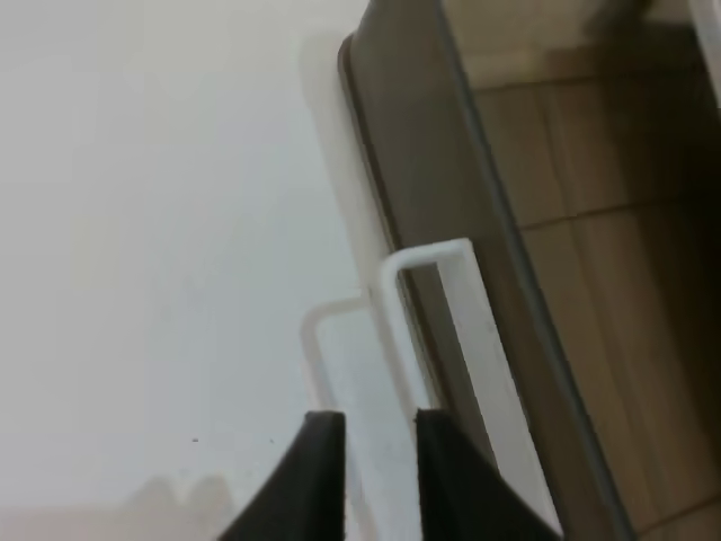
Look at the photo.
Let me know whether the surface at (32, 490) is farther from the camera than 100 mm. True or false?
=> true
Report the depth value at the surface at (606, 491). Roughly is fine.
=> about 181 mm
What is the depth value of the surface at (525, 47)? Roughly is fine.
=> about 327 mm
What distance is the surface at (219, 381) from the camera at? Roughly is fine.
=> about 247 mm
